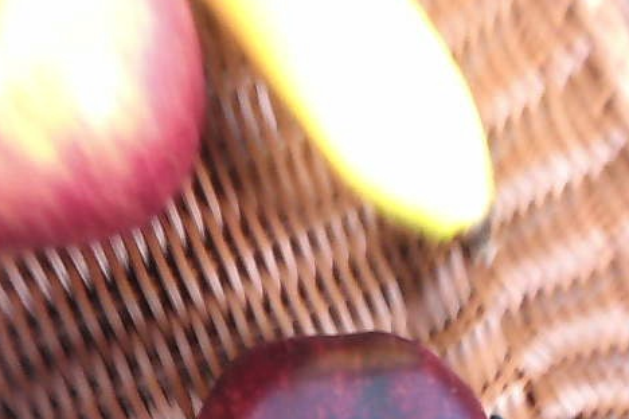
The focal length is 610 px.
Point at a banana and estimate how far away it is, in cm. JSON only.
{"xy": [350, 51], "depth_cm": 13.1}
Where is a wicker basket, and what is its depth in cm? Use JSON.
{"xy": [601, 322], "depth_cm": 15.1}
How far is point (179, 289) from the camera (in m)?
0.17
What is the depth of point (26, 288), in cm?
15.9
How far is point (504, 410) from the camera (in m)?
0.18
